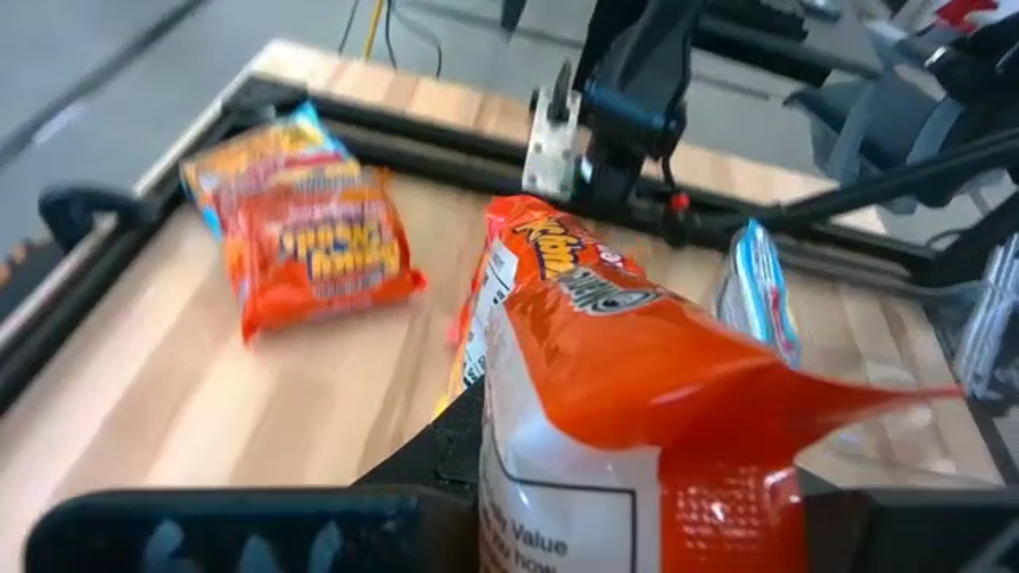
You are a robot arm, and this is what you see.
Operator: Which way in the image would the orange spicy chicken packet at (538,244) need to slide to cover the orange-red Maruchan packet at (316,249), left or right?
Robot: Left.
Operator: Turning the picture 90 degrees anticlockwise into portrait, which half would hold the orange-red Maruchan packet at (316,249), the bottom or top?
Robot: Bottom.
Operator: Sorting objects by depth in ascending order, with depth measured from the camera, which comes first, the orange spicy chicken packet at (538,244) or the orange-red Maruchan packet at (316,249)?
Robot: The orange spicy chicken packet.
